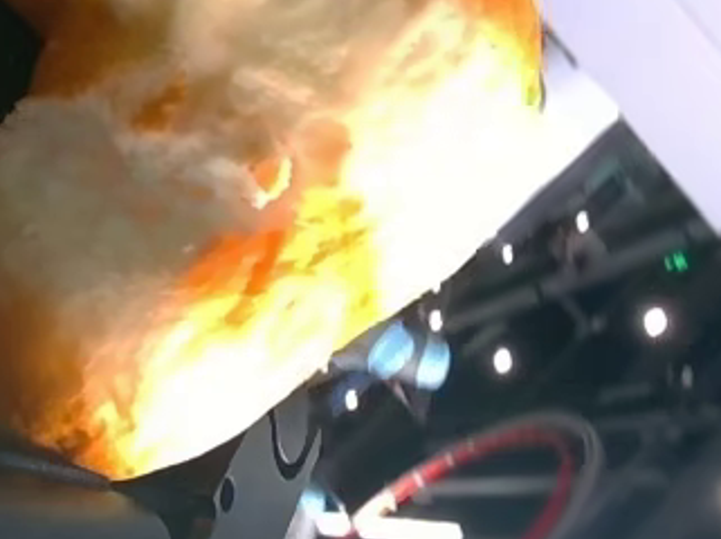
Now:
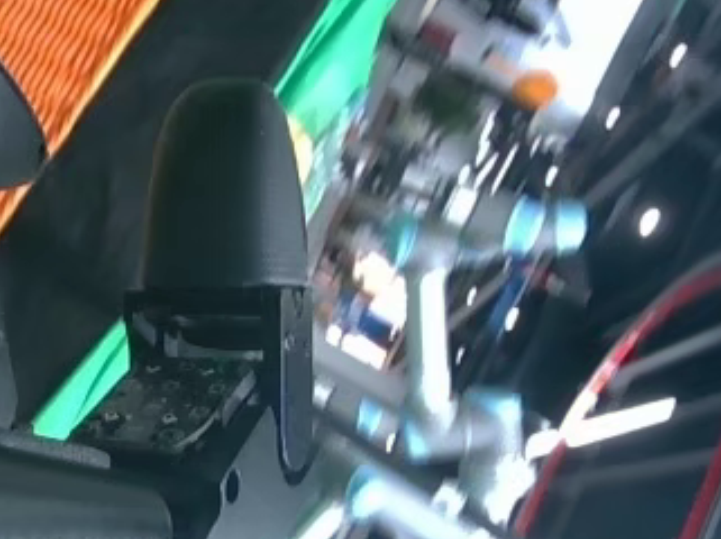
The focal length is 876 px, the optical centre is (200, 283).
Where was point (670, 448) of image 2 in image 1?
out of view
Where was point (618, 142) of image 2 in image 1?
[504, 280]
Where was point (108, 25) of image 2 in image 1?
hidden
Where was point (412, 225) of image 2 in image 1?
hidden
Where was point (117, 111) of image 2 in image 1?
hidden
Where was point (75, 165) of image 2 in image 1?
out of view
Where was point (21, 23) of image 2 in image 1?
out of view
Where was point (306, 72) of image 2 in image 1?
hidden
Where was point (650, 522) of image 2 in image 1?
out of view
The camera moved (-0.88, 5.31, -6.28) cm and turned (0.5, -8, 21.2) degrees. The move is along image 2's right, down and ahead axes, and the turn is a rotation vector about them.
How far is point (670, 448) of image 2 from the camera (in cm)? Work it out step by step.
In image 1: out of view, so can't triangulate
Depth ≈ 482.4 cm
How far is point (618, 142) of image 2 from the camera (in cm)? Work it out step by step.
In image 1: (504, 280)
Lens distortion: small
Without the rotation = (504, 280) rotated by (-0.5, 8, -21.2) degrees = (624, 148)
Disparity in x = 624 − 618 = 6 px, too small to triangulate
Depth ≈ 612.3 cm
